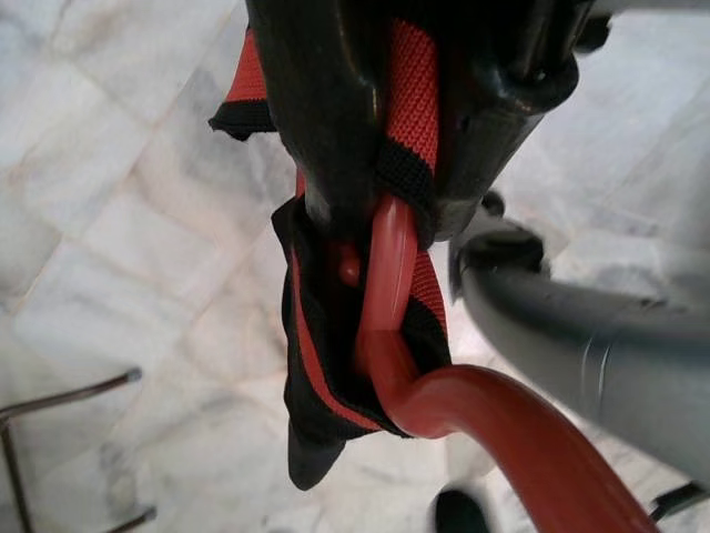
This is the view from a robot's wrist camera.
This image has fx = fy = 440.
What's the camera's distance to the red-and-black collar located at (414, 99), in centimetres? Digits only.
5.9
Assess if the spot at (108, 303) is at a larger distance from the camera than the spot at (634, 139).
Yep
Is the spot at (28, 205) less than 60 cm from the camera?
Nope
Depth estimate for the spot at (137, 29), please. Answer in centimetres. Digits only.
70.3
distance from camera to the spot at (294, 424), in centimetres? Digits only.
13.8
